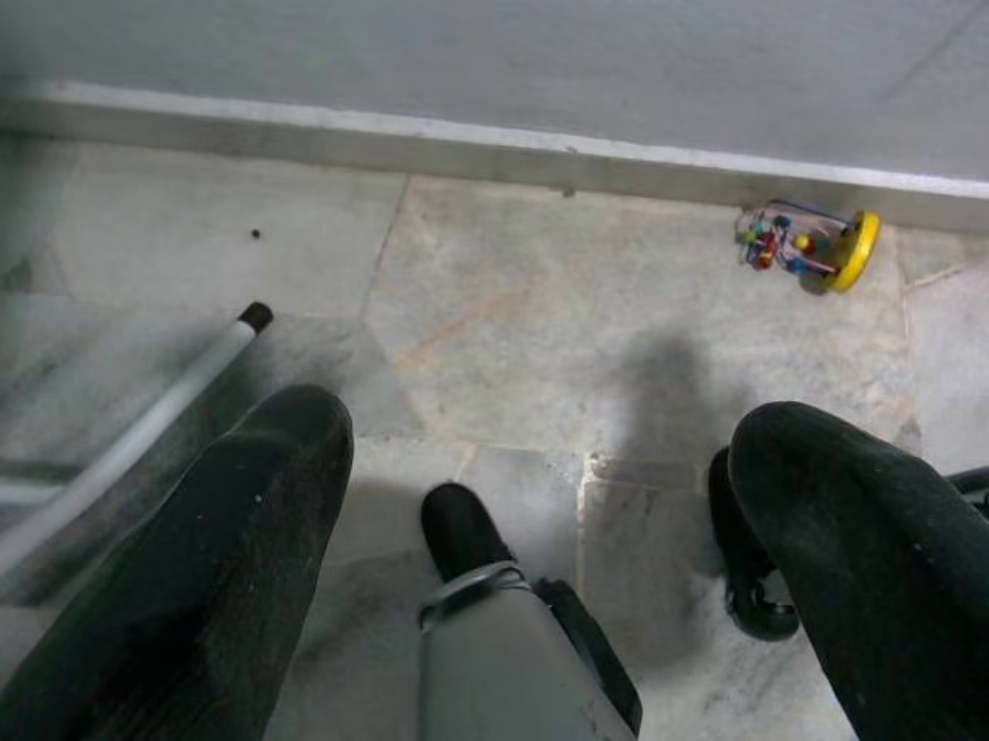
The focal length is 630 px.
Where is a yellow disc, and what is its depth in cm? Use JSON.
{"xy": [853, 247], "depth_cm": 62.0}
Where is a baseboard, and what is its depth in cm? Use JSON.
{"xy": [311, 135], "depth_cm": 62.6}
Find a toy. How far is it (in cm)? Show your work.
Location: (812, 243)
Edges: (738, 236), (871, 254)
Span in pixels = √((871 - 738)² + (254 - 236)²) = 134 px
True span ≈ 13.2 cm
Depth = focal length · true span / span in pixels = 630 · 13.2 / 134 = 62.1 cm
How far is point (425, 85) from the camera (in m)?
0.55
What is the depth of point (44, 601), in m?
0.61
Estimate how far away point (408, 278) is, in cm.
66.9
